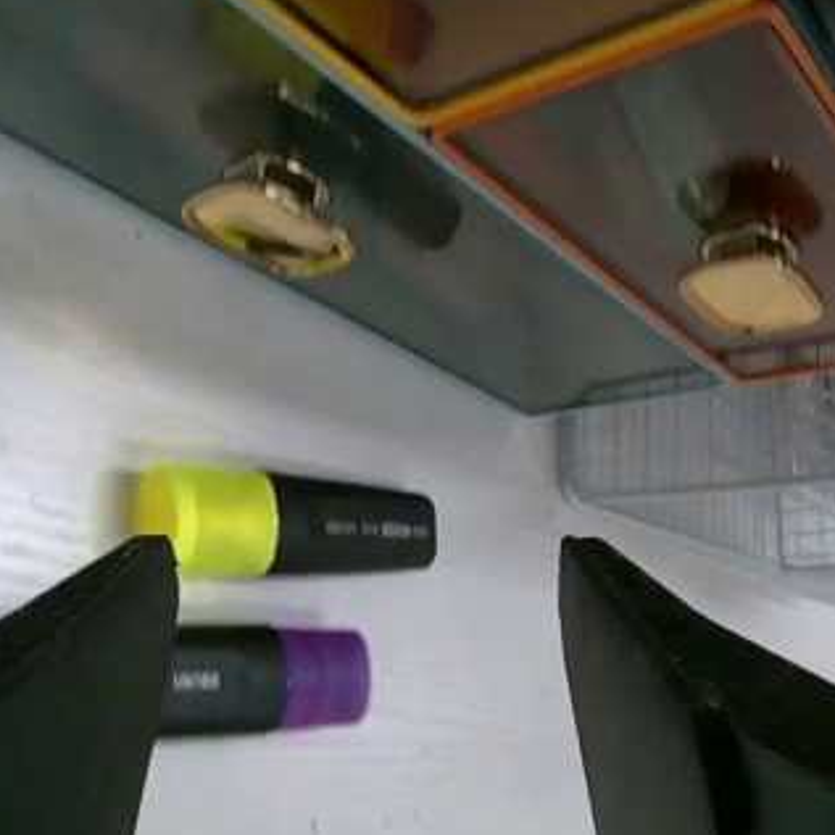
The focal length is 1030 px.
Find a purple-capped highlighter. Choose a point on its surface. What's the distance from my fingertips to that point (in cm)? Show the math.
Where the fingertips would meet: pixel (359, 556), depth: about 14.9 cm
Purple-capped highlighter: pixel (238, 678), depth: about 24.2 cm
Forward = object depth - fingertip depth = 24.2 - 14.9 = 9.3 cm
Right of the fingertips: about -3.2 cm
Down from the fingertips: about 3.9 cm
Straight-line distance = sqrt(forward^2 + right^2 + down^2) = sqrt(9.3^2 + (-3.2)^2 + 3.9^2) = 10.6 cm
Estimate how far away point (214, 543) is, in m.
0.242
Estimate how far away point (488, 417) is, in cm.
36.3
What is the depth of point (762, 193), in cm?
22.5
